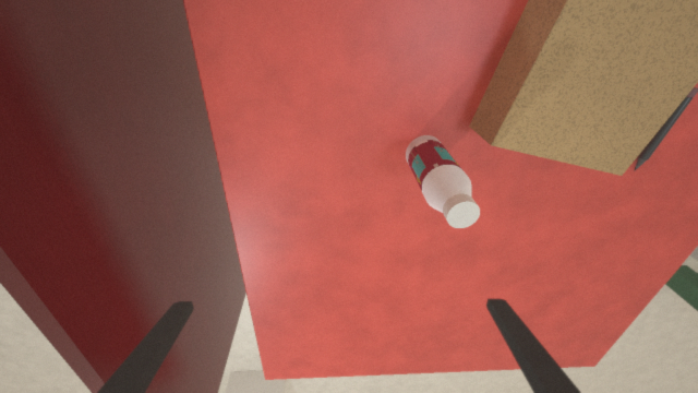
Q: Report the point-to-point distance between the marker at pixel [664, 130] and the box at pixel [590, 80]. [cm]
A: 18.9
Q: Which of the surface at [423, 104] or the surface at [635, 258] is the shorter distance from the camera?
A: surface at [423, 104]
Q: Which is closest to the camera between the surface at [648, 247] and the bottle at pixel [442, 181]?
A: bottle at pixel [442, 181]
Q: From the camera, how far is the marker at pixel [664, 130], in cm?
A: 38.3
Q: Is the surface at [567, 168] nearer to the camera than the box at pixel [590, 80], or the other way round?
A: box at pixel [590, 80]
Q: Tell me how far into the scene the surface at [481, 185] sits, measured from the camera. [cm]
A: 42.3
